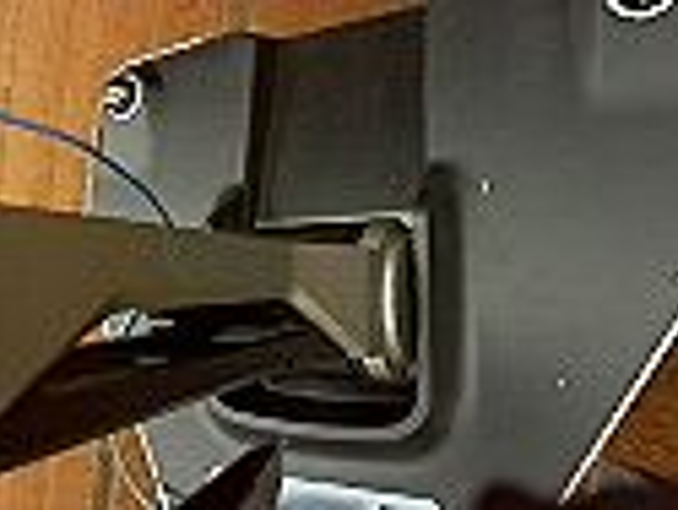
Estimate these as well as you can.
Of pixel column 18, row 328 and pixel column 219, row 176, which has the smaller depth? Pixel column 18, row 328.
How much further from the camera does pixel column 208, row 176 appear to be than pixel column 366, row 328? 0.166 m.
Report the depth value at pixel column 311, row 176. 0.493 m.
